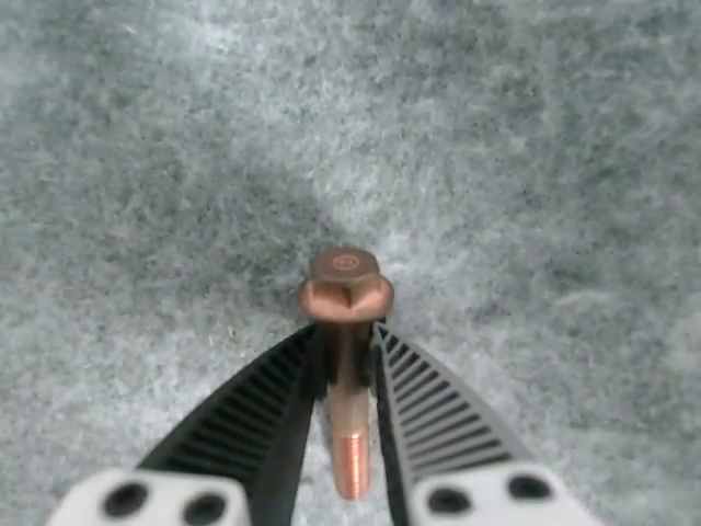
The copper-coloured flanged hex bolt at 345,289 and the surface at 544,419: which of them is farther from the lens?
surface at 544,419

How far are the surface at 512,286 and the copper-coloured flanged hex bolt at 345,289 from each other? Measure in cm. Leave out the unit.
4.8

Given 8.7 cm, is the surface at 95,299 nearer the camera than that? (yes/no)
no

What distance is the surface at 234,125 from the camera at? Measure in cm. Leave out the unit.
12.6

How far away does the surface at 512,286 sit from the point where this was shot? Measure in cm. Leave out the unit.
12.7

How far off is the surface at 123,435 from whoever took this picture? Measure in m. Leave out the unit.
0.147

